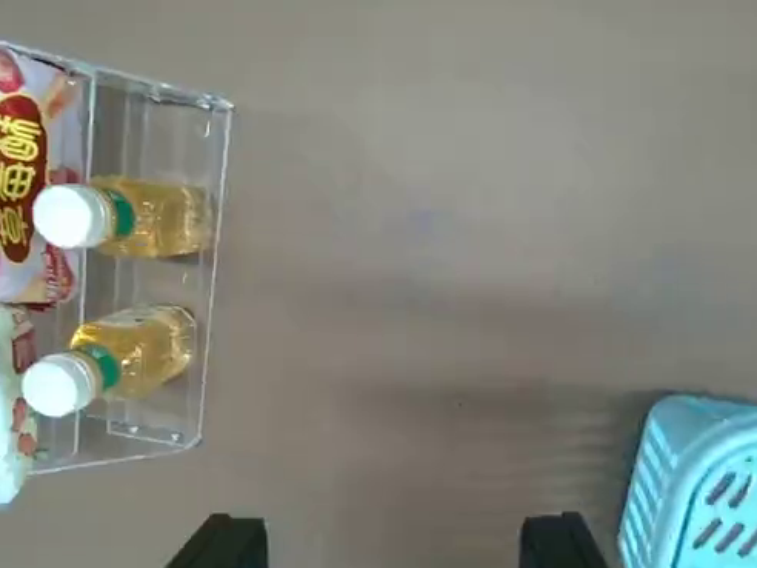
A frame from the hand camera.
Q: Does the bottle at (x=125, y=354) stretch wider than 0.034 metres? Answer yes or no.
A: Yes.
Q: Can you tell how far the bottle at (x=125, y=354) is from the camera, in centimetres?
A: 44.5 centimetres.
